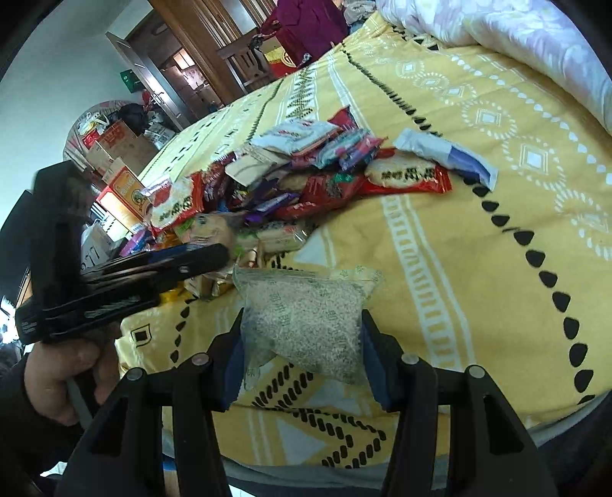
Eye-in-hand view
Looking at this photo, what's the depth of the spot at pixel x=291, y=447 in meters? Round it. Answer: about 0.12 m
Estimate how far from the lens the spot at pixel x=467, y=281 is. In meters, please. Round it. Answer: about 0.12 m
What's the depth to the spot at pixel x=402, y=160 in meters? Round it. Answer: about 0.21 m
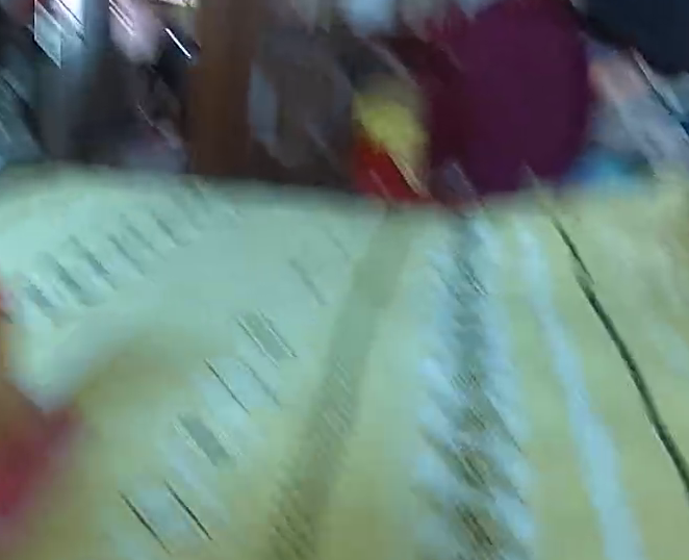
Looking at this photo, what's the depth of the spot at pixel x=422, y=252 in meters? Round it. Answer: about 1.00 m
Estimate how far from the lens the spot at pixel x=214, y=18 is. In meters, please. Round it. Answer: about 2.03 m
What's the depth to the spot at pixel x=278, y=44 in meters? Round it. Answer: about 1.98 m
